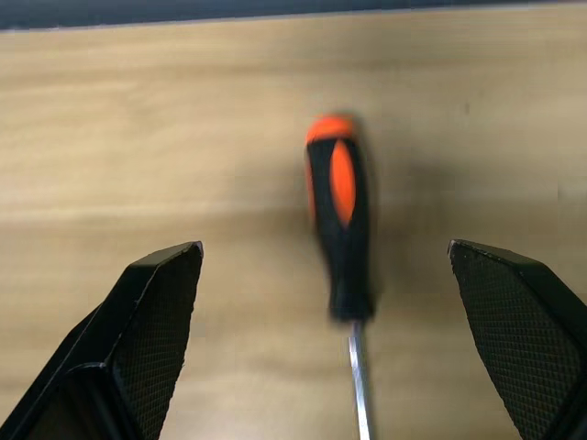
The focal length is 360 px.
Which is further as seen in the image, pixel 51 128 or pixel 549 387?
pixel 51 128

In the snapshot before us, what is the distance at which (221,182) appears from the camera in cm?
17.4

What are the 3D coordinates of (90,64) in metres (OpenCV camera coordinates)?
(-0.111, -0.087, 0.197)

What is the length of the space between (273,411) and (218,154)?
4.68 inches

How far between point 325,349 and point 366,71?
139 mm

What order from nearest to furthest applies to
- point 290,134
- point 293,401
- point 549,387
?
1. point 549,387
2. point 293,401
3. point 290,134

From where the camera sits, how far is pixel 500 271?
0.257 ft

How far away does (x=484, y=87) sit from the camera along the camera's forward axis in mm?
182

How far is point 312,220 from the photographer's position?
166 mm

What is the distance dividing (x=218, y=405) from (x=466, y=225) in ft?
0.438

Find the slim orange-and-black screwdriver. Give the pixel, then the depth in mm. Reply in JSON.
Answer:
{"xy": [340, 225], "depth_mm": 150}

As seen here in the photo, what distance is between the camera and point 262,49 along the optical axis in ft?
0.635

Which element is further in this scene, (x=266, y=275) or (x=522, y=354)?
(x=266, y=275)

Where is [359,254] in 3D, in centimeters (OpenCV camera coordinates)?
(2.8, 1.3, 14.9)

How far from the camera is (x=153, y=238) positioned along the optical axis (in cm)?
16.9

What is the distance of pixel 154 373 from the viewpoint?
0.069 meters

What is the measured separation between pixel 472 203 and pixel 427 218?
23 mm

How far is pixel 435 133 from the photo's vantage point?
0.177m
